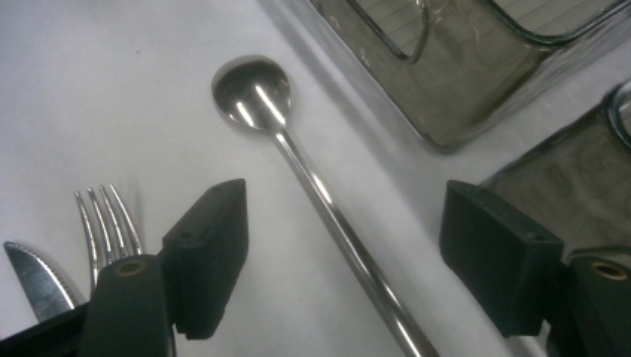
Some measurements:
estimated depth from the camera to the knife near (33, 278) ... 139 mm
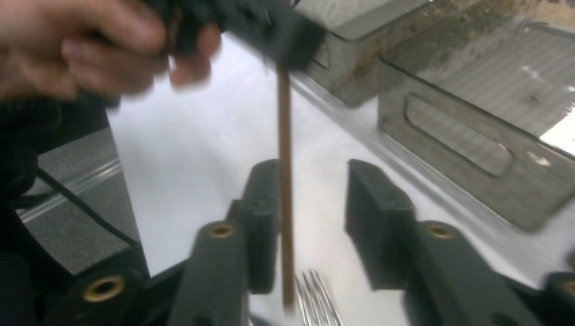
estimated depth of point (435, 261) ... 60 mm
